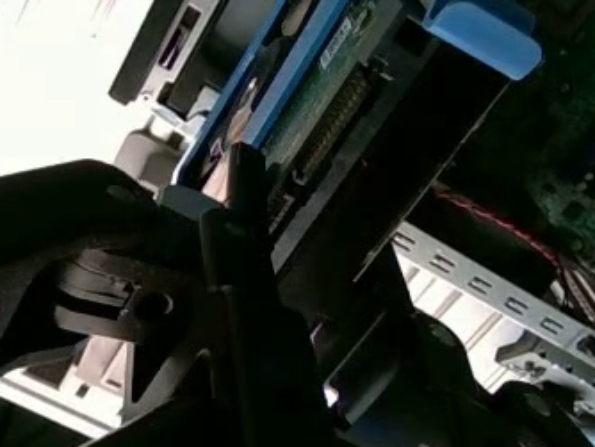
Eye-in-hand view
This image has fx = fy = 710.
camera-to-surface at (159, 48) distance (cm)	28.2
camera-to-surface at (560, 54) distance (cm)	44.2
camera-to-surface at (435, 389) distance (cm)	11.1
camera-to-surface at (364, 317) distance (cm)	13.8
